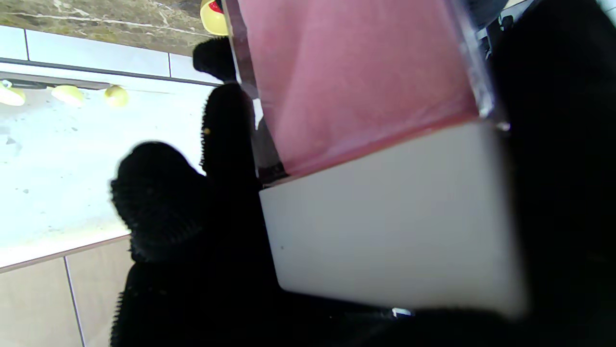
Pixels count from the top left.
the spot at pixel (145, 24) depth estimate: 431 millimetres
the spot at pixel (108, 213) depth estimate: 504 millimetres
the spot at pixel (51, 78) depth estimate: 462 millimetres
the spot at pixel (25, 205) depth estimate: 424 millimetres
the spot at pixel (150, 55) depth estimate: 537 millimetres
